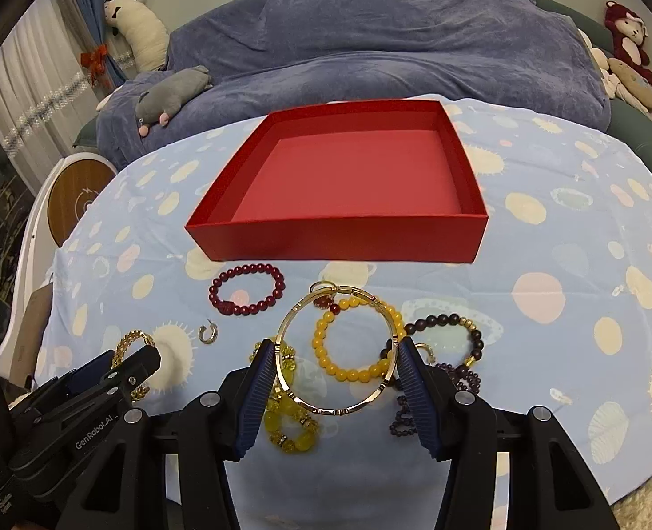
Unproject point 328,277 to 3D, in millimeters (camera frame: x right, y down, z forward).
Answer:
(2, 10, 214)

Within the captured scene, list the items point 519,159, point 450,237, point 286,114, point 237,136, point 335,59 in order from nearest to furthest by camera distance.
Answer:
point 450,237 < point 519,159 < point 286,114 < point 237,136 < point 335,59

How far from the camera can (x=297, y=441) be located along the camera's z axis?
14.1cm

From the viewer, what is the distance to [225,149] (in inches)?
16.53

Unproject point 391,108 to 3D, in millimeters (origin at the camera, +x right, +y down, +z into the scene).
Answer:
(84, -211, 319)

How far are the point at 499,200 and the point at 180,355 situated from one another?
327 mm

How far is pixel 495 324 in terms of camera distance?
0.526ft

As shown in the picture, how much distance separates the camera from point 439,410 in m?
0.065

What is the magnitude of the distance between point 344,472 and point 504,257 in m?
0.197

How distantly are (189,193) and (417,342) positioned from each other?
350 mm

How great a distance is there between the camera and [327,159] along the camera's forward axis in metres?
0.321

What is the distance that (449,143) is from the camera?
258mm

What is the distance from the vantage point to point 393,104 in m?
0.313

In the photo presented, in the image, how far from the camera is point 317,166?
316mm

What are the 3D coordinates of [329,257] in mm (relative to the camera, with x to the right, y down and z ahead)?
(3, -6, 219)

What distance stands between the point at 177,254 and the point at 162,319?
0.080 meters

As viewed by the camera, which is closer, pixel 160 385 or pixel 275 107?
pixel 160 385

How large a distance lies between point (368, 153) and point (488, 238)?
0.180 m

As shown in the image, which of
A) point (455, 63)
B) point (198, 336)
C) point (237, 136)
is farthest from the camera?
point (455, 63)

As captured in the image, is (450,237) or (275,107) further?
(275,107)

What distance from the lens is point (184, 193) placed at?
0.359 meters

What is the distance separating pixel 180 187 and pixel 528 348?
1.536 feet

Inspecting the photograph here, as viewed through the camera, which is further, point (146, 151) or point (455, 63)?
point (146, 151)
